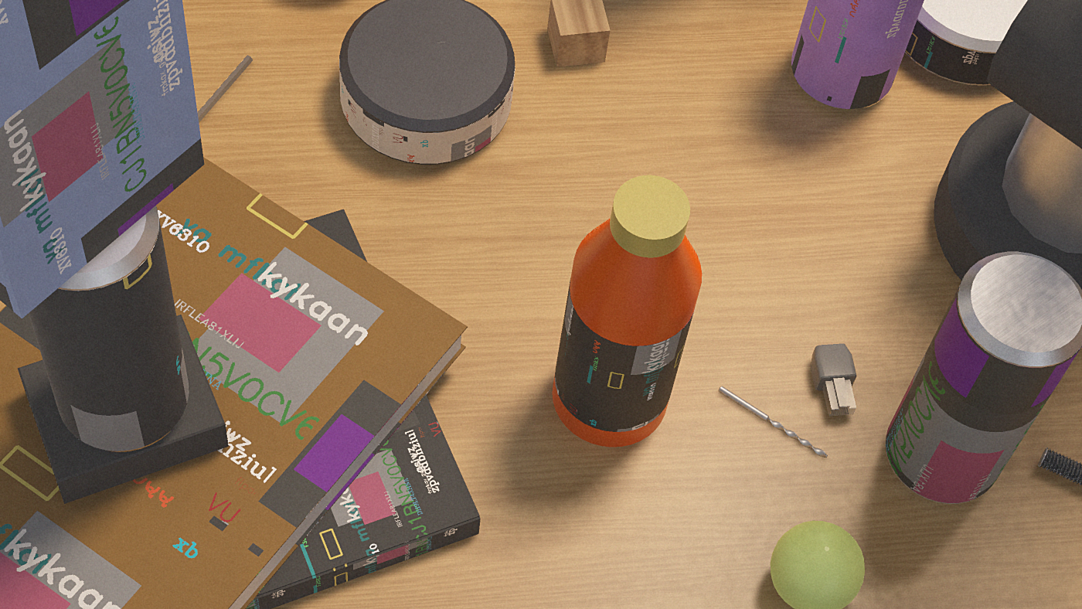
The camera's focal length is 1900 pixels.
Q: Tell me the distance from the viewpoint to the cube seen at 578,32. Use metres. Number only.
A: 0.941
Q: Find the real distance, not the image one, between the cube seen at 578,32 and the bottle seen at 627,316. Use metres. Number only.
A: 0.231
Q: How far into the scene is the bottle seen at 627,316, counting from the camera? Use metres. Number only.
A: 0.758
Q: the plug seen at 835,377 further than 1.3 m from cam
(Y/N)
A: N
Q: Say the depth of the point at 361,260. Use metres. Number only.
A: 0.851
